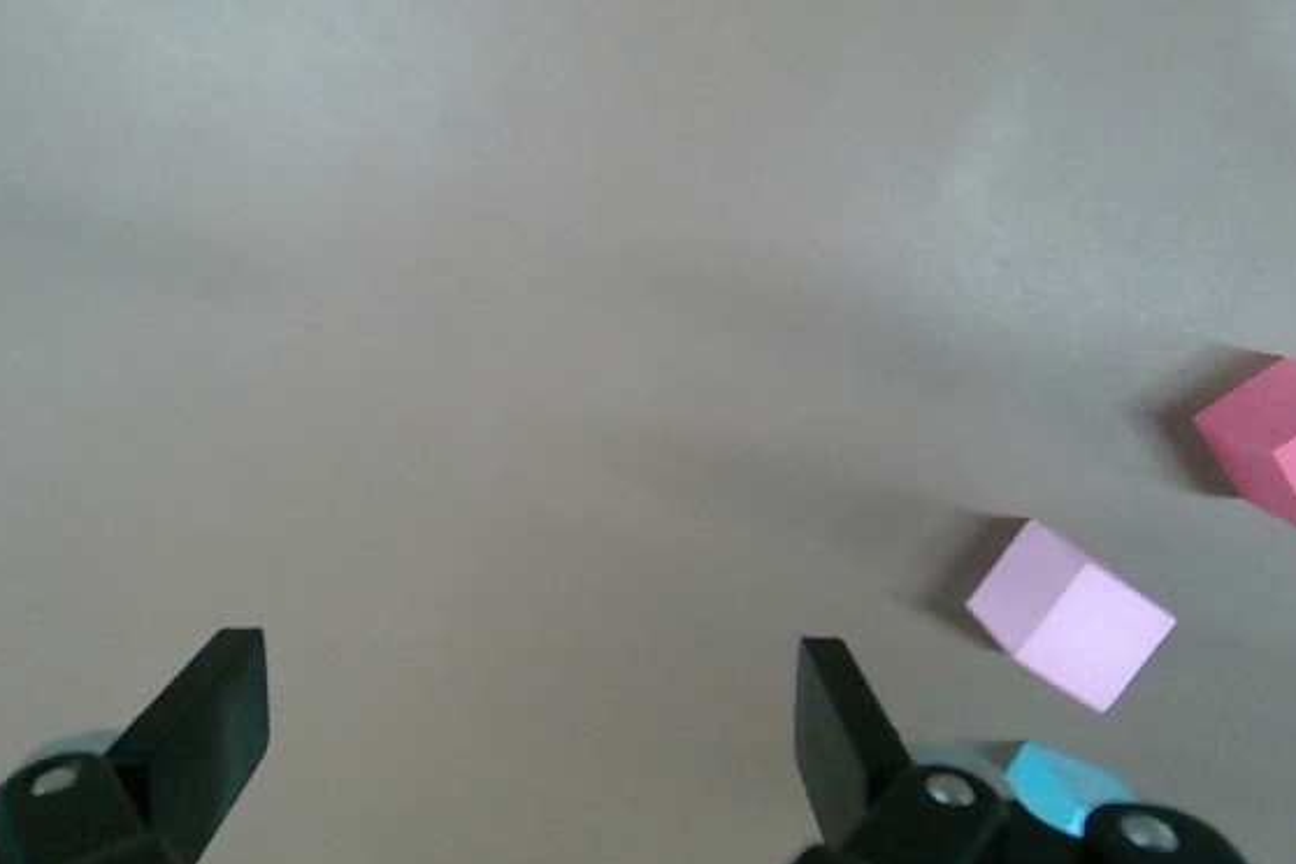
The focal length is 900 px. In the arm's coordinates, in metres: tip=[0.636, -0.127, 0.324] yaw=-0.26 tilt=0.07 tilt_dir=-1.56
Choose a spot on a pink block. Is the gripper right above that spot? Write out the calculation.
Pink block: at (1071, 612)
Going straight down, the gripper lands at: (560, 364)
Offset right in the image ≈ 0.255 m
Offset up in the image ≈ -0.124 m
Image right, in the arm's axes = (cos(yaw), sin(yaw)) = (cos(-0.26), sin(-0.26)) = (0.966, -0.257)
Image up, in the arm's axes = (-sin(yaw), cos(yaw)) = (0.257, 0.966)
Move = offset right · image right + offset up · image up = 0.255 · (0.966, -0.257) + (-0.124) · (0.257, 0.966) = (0.214, -0.185) m
New position = tip + move = (0.636, -0.127) + (0.214, -0.185) = (0.850, -0.312) m
Length of the move = √(0.214² + (-0.185)²) = 0.283 m
Lined up (within 0.02 m)? 0.283 ≥ 0.02, so no
